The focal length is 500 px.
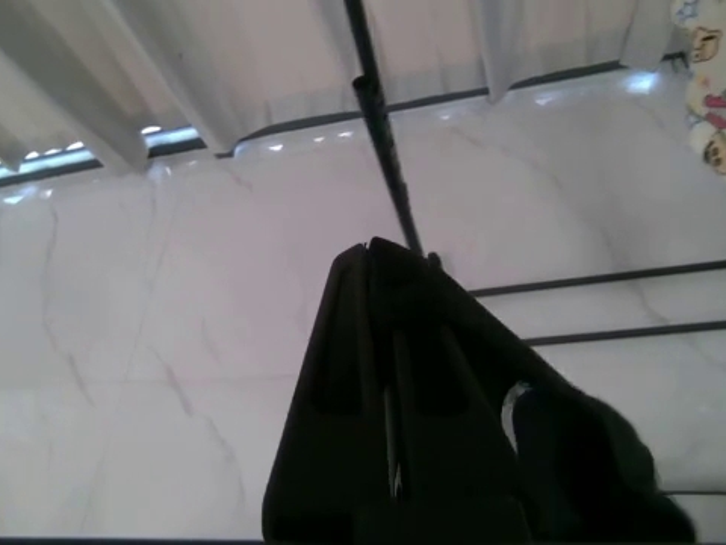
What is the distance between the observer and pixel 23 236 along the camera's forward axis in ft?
5.555

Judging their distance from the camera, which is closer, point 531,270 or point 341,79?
point 531,270

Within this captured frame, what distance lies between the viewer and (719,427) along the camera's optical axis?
0.973 metres

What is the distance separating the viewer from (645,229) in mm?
1201

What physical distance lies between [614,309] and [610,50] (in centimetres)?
77.5

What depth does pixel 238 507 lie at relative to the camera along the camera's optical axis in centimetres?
107.7

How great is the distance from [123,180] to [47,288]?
457 mm

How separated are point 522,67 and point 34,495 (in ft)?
5.864

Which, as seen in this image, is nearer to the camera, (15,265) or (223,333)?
(223,333)

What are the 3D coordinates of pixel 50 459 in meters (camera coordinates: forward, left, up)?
(1.238, 0.833, -0.500)

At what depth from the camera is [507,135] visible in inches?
56.54

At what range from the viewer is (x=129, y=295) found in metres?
1.455

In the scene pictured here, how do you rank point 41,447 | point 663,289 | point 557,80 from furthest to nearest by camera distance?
point 557,80
point 41,447
point 663,289

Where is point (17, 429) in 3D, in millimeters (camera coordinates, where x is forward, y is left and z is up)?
(1306, 977, -444)

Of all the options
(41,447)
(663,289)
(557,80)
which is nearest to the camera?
(663,289)

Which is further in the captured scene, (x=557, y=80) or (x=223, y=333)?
(x=557, y=80)

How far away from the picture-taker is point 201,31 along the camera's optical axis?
4.448ft

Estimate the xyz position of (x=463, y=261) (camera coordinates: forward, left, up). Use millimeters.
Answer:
(1270, -255, 29)

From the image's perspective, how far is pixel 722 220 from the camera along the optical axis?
116.8 centimetres

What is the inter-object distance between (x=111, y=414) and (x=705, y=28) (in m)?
1.436

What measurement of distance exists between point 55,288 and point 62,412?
448 millimetres

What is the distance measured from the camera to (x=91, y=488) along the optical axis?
1.173 metres

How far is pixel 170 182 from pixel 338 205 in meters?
0.641
